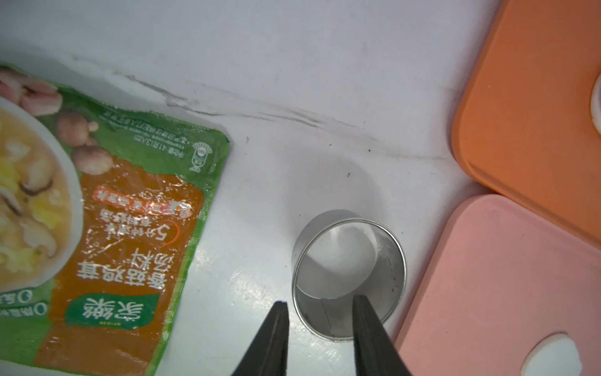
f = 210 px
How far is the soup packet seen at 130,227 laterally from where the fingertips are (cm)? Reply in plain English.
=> The sideways correction needed to align the end effector with the soup packet seen at 130,227 is 10.2 centimetres left.
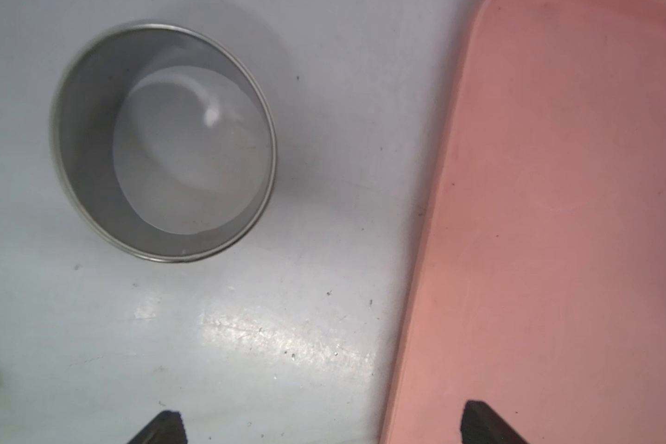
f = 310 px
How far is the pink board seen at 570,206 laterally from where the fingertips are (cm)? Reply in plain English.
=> The sideways correction needed to align the end effector with the pink board seen at 570,206 is 15.0 centimetres right.
